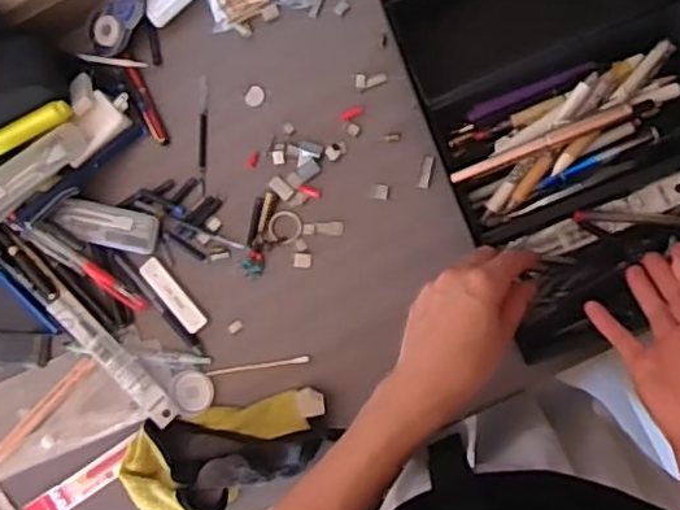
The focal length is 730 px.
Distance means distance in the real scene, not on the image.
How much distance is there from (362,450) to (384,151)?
0.293 metres

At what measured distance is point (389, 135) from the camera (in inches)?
25.63

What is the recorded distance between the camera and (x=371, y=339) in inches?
25.35

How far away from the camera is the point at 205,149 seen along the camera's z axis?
2.208 feet

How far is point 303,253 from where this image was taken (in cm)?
65.9

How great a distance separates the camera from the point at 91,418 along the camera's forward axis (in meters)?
0.670

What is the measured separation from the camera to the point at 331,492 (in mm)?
442

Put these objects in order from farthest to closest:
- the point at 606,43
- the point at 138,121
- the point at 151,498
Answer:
the point at 138,121
the point at 151,498
the point at 606,43

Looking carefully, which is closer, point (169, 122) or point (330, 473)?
point (330, 473)

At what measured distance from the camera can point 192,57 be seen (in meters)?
0.680

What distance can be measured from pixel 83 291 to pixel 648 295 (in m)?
0.479

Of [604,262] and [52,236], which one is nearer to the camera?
[604,262]

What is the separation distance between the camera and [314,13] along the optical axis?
663 millimetres

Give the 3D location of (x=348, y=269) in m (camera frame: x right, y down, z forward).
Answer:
(0.007, 0.013, 0.653)

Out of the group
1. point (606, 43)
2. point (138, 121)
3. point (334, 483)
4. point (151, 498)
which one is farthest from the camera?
point (138, 121)

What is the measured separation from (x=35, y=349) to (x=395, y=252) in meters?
0.349

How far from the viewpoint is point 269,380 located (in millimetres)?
655

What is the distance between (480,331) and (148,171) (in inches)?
14.19

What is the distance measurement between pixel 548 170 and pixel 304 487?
0.964 ft

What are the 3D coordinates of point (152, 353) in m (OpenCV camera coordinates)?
(-0.171, 0.090, 0.662)

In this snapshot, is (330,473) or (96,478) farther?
(96,478)

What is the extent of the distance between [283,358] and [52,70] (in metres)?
0.333

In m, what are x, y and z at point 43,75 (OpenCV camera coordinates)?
(-0.267, -0.161, 0.653)
